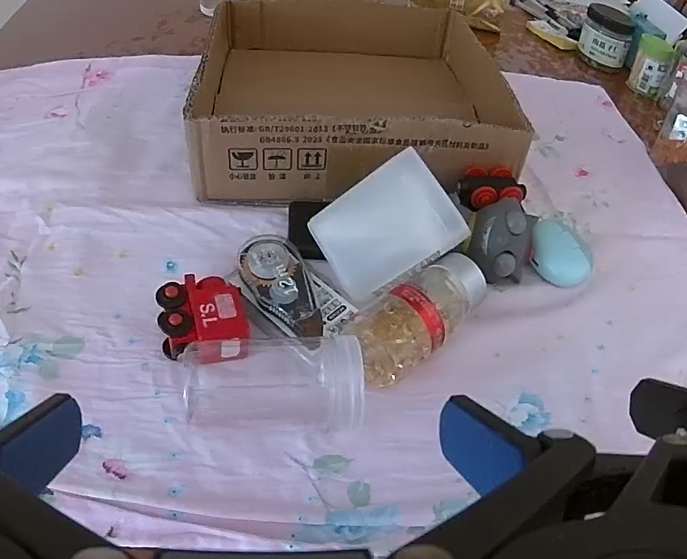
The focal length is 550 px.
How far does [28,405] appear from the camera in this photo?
0.910 ft

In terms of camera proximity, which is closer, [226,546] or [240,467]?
[226,546]

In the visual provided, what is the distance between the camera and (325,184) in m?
0.398

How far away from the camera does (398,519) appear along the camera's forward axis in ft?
0.877

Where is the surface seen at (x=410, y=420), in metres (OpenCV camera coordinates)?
(0.040, 0.080, 0.307)

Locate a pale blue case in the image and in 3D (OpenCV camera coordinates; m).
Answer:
(560, 250), at (0.160, -0.020, 0.382)

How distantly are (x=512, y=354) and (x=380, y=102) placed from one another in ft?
0.904

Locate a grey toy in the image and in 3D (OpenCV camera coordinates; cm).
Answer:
(505, 239), at (10.8, -2.6, 35.6)

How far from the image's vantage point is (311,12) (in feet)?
1.739

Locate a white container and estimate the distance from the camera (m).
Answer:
(387, 224), 0.332 m

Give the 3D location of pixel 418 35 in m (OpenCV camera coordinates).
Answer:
(0.089, -0.266, 0.560)

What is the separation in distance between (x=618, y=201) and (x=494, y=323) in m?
0.213

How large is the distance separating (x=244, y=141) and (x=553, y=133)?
0.334 metres

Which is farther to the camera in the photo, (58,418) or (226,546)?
(226,546)

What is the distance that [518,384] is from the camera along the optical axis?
330 millimetres

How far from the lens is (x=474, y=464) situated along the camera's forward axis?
12.6 centimetres

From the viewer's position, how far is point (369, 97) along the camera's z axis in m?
0.506

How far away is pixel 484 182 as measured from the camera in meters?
0.384

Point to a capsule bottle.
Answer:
(416, 320)

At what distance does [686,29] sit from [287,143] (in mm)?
1374

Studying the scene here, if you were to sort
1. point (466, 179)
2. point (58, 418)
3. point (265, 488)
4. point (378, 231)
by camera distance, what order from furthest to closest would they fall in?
1. point (466, 179)
2. point (378, 231)
3. point (265, 488)
4. point (58, 418)

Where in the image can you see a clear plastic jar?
(272, 391)

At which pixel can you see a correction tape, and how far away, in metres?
(276, 276), 0.338 metres
